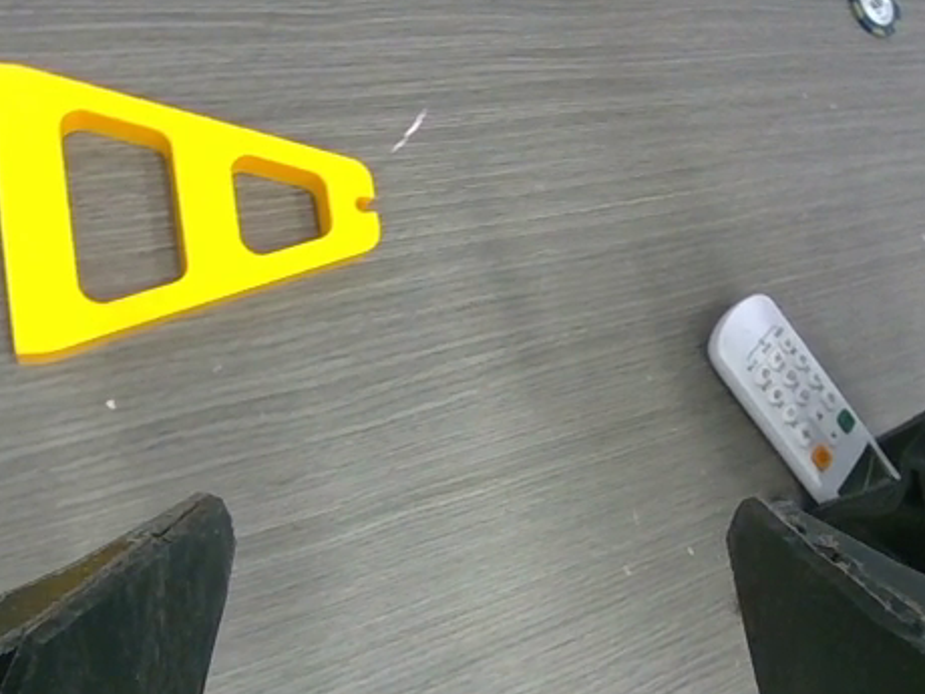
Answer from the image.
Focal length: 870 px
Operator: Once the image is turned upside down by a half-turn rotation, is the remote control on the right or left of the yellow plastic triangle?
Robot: left
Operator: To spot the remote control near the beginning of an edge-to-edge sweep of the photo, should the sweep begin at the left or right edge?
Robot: right
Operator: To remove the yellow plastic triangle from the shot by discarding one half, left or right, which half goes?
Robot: left
